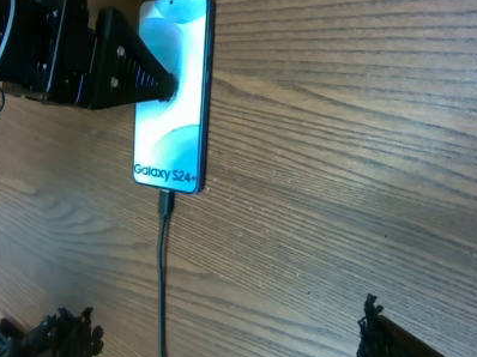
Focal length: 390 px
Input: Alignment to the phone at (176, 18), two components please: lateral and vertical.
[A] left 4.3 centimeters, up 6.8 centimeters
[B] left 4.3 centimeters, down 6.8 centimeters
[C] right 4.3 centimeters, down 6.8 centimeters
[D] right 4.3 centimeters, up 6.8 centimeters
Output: A
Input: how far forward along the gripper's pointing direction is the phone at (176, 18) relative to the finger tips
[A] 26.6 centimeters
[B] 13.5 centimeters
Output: A
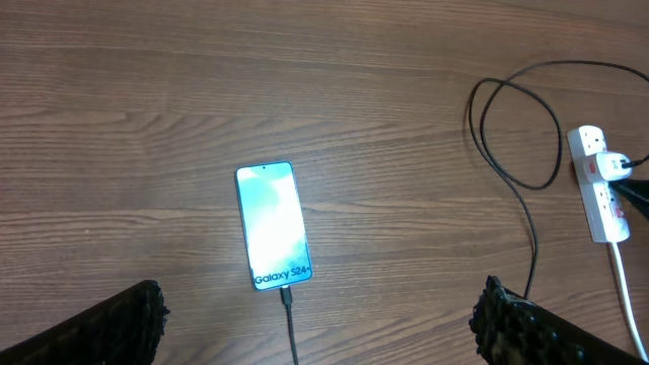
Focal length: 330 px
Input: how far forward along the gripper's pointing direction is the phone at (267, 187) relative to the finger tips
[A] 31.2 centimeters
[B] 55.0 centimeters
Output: A
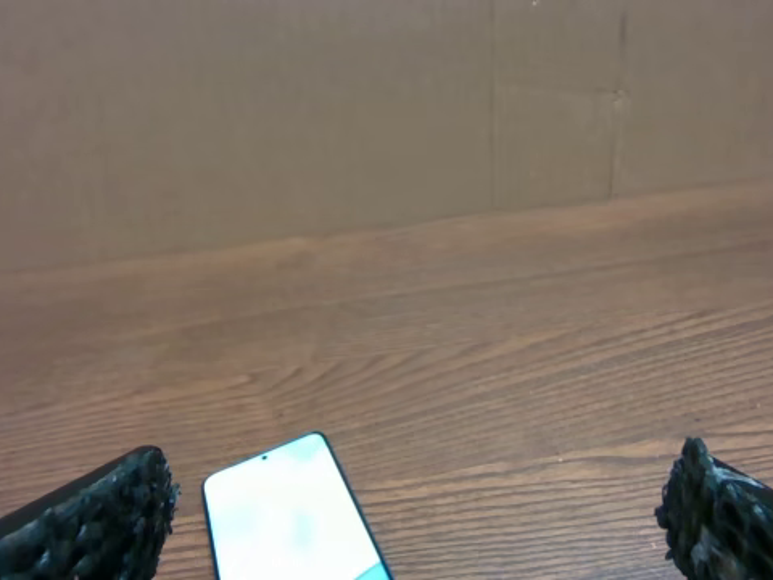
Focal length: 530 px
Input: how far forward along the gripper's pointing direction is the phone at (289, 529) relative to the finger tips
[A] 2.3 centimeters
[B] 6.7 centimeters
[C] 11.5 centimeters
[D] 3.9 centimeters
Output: C
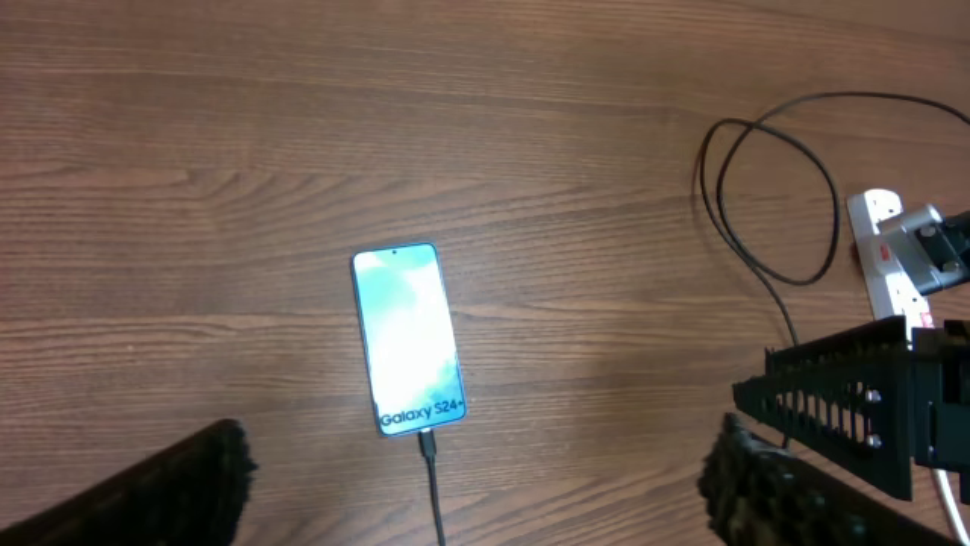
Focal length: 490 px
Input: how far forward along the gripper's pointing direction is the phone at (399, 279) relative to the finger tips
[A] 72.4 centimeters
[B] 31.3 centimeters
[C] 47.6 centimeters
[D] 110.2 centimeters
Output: B
